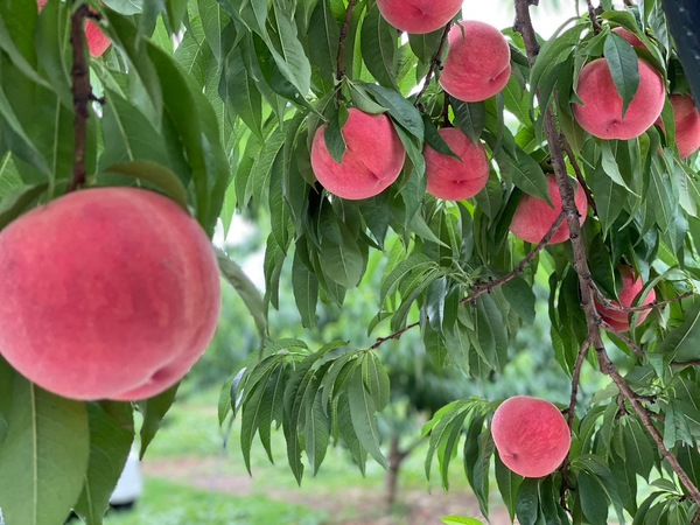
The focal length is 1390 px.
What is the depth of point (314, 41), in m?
1.104
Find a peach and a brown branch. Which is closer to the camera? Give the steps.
Peach: at (359, 156), depth ≈ 104.2 cm
Brown branch: at (517, 268), depth ≈ 118.0 cm
Depths: 104.2 < 118.0
Closer: peach
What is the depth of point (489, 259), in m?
1.255
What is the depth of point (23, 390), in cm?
75.5
